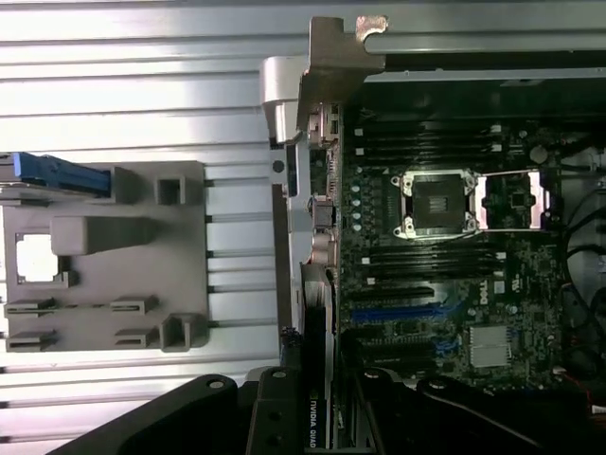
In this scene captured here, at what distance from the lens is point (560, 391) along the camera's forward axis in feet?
1.373

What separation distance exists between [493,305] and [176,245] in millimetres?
360

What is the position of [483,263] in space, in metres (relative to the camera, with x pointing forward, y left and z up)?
(0.409, -0.200, -0.034)

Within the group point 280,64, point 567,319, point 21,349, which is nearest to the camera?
point 280,64

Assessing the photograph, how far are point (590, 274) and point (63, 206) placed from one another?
603 mm

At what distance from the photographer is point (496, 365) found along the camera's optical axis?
0.411m

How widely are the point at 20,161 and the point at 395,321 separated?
36.5cm

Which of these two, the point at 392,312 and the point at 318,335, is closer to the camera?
the point at 318,335

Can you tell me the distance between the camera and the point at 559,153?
41.3 cm

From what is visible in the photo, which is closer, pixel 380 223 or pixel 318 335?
pixel 318 335

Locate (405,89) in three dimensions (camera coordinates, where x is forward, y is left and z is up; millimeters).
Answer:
(279, -78, 107)

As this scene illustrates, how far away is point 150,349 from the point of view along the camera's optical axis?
0.401 meters

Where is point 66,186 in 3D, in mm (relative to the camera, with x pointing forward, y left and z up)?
(307, 195, 38)

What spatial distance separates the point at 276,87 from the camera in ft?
0.828

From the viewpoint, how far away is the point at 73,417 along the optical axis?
1.382 feet

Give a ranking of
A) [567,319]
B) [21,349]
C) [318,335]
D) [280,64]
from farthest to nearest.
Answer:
[567,319], [21,349], [280,64], [318,335]

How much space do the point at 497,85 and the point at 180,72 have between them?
32.1 centimetres

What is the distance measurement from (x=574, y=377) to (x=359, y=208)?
309 millimetres

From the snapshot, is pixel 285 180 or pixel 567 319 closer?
pixel 285 180

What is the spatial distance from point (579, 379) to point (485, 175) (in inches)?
9.95

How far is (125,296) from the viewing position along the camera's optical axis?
41.4 cm

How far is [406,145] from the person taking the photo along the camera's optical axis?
0.403 metres

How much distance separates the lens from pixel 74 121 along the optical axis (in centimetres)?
41.2
